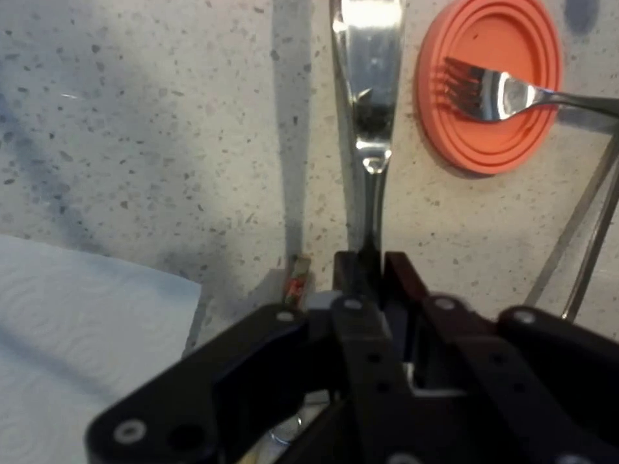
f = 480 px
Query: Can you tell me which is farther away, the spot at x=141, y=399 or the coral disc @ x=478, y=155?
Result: coral disc @ x=478, y=155
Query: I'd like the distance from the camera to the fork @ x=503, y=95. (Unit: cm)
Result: 24.5
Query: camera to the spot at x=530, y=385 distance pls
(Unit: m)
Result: 0.092
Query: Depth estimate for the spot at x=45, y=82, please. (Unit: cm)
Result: 16.0
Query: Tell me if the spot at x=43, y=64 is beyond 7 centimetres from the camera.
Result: yes
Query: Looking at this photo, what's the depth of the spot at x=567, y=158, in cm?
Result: 29.5
